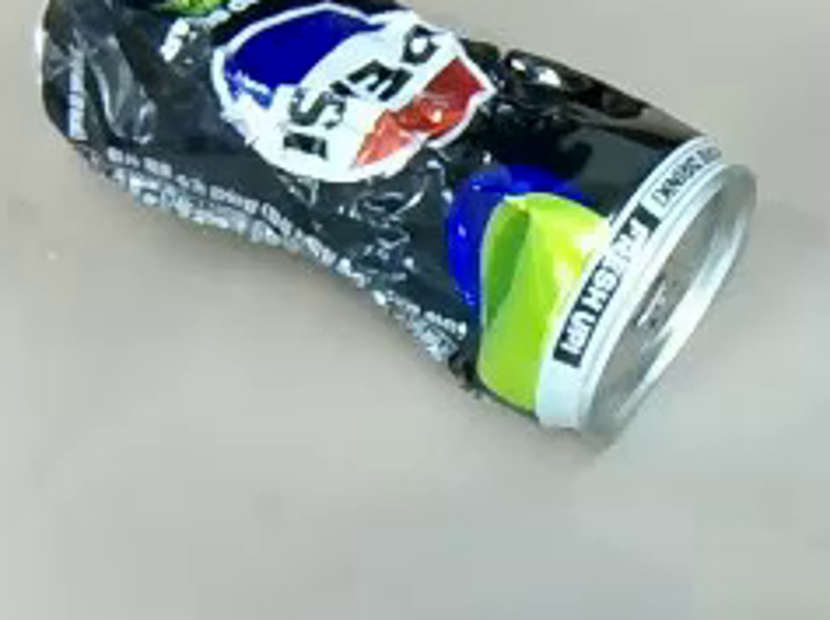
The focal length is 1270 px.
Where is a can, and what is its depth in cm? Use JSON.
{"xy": [544, 225], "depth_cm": 19.1}
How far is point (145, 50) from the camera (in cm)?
21.0
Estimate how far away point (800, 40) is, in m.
0.246
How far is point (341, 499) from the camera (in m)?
0.250
